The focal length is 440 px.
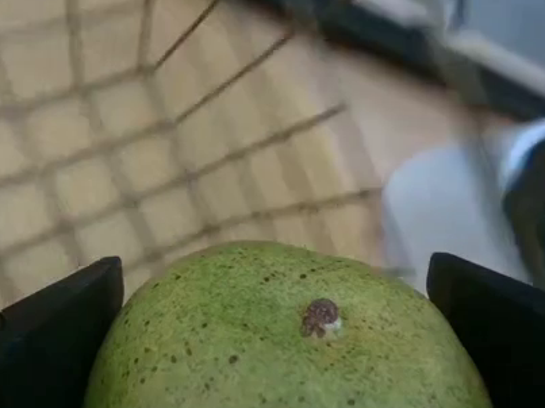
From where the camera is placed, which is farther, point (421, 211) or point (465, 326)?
point (421, 211)

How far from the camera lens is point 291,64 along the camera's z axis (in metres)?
0.23

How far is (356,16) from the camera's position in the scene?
24.4 centimetres

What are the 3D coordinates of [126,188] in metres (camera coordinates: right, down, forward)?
(-0.064, -0.007, 0.187)

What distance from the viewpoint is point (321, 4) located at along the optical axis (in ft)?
0.77

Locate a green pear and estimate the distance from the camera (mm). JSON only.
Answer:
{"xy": [291, 345], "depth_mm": 68}

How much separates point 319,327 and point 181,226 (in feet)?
0.45

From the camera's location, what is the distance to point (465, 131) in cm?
28.3

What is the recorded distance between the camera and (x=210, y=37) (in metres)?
0.21

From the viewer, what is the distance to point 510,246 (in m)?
0.19

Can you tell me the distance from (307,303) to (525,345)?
4.1cm

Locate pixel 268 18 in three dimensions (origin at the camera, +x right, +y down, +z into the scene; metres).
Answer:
(-0.003, -0.095, 0.224)

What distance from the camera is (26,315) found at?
7.0 centimetres

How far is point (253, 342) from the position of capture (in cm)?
6.8

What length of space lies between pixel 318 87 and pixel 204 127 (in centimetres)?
6.8

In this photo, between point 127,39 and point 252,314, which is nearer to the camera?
point 252,314

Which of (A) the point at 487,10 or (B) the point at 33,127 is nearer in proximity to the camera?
(B) the point at 33,127
